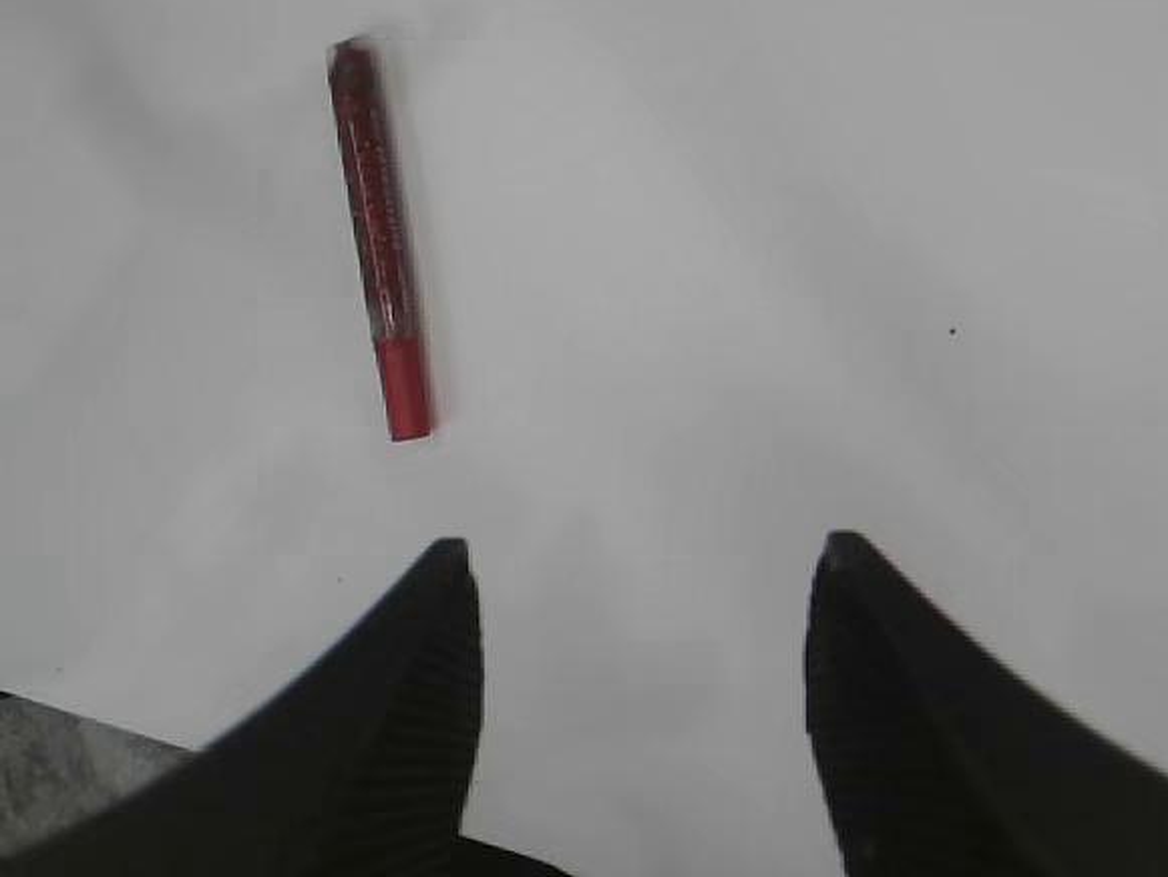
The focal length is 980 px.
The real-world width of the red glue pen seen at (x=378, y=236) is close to 1.6 centimetres.
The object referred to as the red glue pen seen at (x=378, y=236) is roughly 12.9 centimetres long.
